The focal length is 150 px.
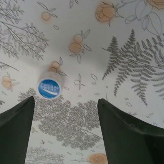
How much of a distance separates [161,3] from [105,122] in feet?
0.400

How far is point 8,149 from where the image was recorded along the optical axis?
0.080 meters

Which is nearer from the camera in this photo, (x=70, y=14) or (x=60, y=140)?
(x=70, y=14)

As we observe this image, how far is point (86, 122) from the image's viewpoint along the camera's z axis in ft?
0.684

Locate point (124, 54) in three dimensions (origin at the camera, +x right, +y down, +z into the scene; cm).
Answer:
(4.5, -2.9, 16.8)

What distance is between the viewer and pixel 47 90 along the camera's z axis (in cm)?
16.7

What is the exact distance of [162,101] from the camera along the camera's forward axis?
0.646 feet

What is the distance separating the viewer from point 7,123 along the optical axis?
7.9 cm

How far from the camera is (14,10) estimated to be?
0.143 meters

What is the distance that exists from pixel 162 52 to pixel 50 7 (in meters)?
0.126

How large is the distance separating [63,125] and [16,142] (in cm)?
11.8

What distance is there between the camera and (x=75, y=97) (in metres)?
0.190

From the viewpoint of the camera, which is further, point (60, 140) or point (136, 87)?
point (60, 140)

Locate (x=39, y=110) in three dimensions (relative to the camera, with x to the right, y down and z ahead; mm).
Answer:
(-57, 39, 197)

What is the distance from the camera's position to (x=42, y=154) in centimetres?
23.5

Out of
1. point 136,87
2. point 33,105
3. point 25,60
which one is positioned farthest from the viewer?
point 136,87

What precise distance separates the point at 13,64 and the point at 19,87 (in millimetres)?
30

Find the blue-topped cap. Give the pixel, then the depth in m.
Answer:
(50, 88), 0.166 m
